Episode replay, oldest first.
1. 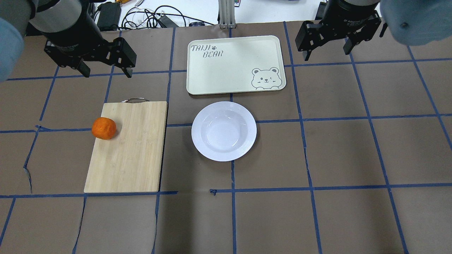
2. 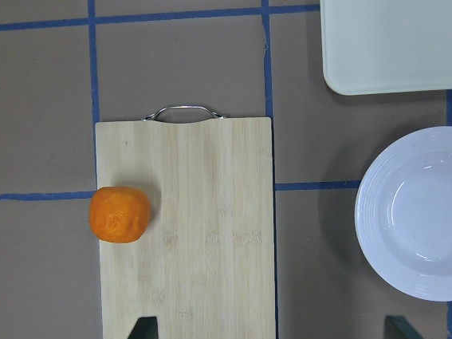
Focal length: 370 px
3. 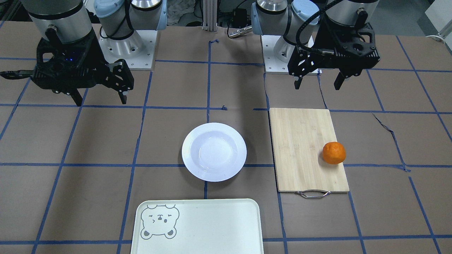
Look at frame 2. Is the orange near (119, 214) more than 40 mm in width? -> yes
